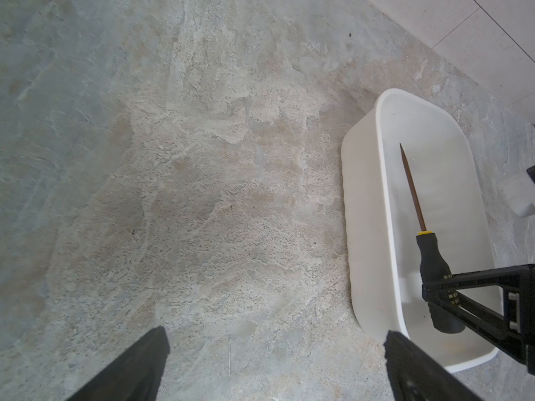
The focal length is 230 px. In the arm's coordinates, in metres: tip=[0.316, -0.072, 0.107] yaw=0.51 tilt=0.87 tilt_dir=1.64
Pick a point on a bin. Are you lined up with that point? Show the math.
Bin: at (365, 215)
Spot straight below the gripper: (221, 298)
Gap right in the picture: about 0.125 m
Gap up in the picture: about 0.069 m
Picture right, in the arm's axes = (cos(yaw), sin(yaw)) = (cos(0.51), sin(0.51)) = (0.873, 0.488)
Picture up, in the arm's axes = (-sin(yaw), cos(yaw)) = (-0.488, 0.873)
Move = gap right * picture right + gap up * picture up = 0.125 * (0.873, 0.488) + 0.069 * (-0.488, 0.873) = (0.075, 0.121) m
Target = tip + move = (0.316, -0.072) + (0.075, 0.121) = (0.391, 0.049) m
Length of the move = sqrt(0.075^2 + 0.121^2) = 0.142 m
Lined up (within 0.02 m)? 0.142 >= 0.02, so no
